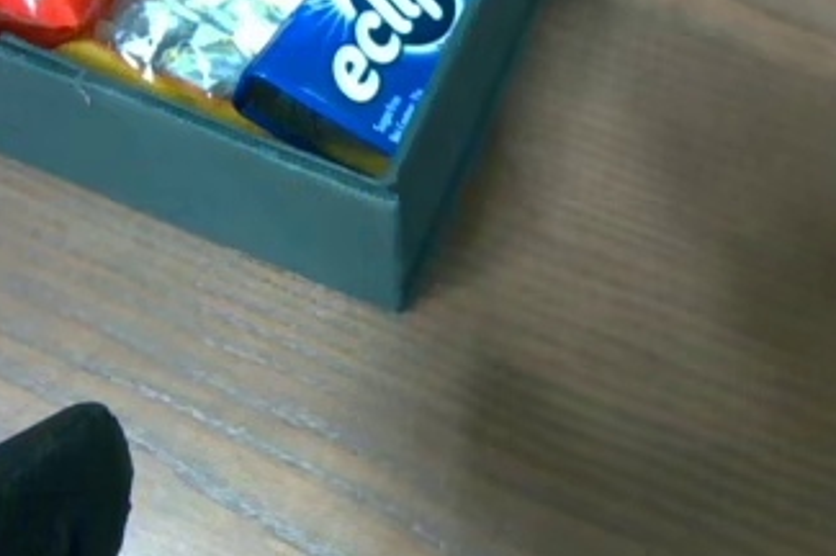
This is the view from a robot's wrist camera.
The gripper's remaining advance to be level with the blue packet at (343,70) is 9 centimetres.
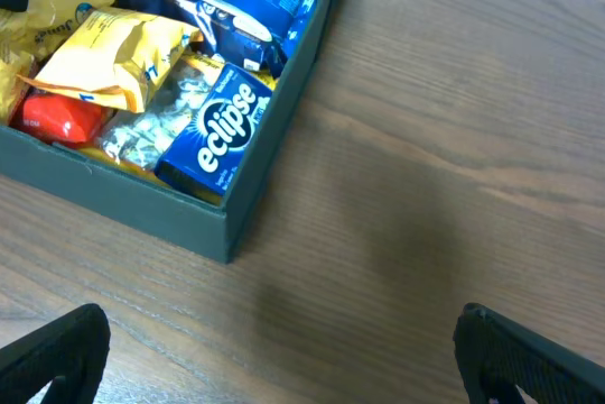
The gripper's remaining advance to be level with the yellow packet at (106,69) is 11 centimetres.
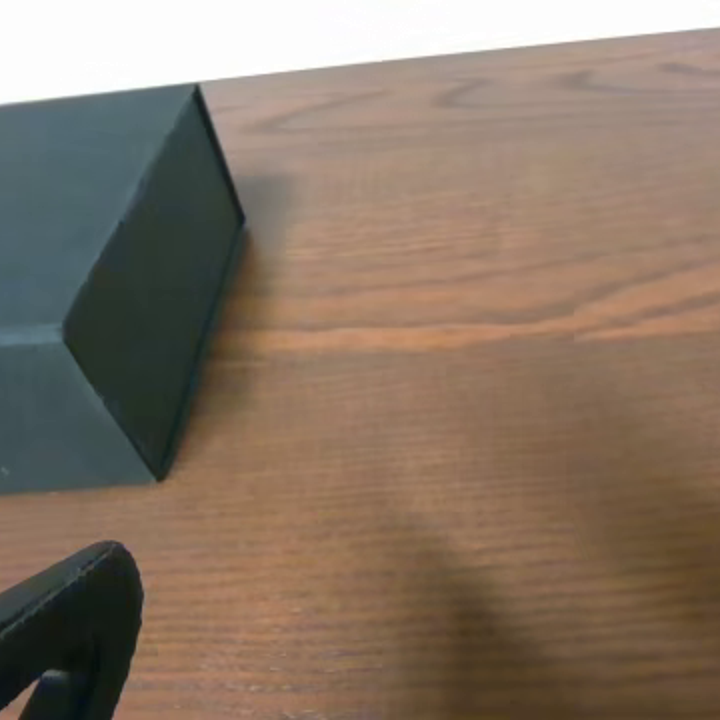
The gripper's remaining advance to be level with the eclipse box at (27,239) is 16 centimetres.
